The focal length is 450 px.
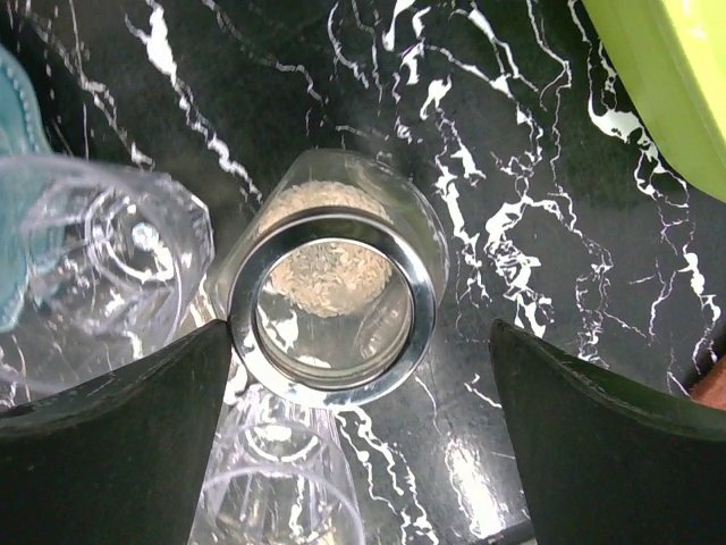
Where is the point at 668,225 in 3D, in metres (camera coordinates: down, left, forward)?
(-0.031, -0.179, 0.261)

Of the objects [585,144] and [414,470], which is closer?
[585,144]

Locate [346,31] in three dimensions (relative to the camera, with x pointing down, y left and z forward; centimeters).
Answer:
(-12.1, 1.0, 21.7)

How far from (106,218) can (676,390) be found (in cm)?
36.1

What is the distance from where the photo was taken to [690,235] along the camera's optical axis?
264mm

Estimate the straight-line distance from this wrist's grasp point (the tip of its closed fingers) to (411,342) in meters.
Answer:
0.018

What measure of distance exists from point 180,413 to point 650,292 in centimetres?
27.5

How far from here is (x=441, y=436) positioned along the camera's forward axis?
284 millimetres

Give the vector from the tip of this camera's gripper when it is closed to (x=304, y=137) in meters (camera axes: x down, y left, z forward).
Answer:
(-0.091, 0.031, 0.079)

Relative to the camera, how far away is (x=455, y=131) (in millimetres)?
235

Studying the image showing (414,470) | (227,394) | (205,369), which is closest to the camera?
(205,369)

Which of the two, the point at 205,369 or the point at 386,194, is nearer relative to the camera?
the point at 205,369

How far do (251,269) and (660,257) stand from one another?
24.7cm

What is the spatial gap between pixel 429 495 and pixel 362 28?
28.2 centimetres

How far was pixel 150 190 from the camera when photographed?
22.3 centimetres

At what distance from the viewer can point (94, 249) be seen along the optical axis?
230 millimetres

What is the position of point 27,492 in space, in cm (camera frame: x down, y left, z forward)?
(2.9, 4.6, 6.0)

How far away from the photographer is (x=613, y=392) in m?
0.087

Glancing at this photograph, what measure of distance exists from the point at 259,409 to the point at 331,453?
2.17 inches

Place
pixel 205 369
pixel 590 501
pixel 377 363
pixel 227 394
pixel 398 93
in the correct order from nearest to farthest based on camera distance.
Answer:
pixel 590 501, pixel 205 369, pixel 377 363, pixel 398 93, pixel 227 394

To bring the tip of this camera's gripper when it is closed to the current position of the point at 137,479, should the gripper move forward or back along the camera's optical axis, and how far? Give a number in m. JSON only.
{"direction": "back", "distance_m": 0.061}

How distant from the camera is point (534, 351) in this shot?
11.4 cm

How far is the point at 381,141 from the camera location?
23.2cm

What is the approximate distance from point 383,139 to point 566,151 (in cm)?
10.2

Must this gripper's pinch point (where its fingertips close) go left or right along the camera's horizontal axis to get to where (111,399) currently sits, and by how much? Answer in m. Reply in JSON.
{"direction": "left", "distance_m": 0.047}

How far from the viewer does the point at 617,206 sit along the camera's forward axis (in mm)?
254

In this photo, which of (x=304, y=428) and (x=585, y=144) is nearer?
(x=585, y=144)
